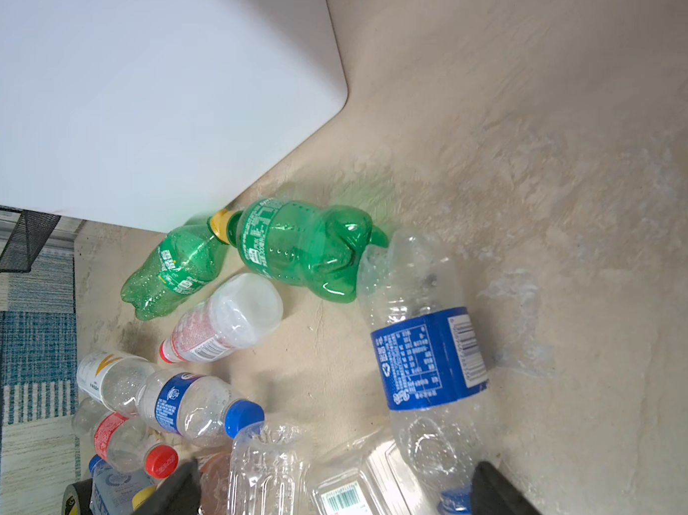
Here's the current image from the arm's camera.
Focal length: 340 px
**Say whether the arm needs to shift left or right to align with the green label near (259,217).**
Left

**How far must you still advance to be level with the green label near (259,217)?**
Approx. 18.4 cm

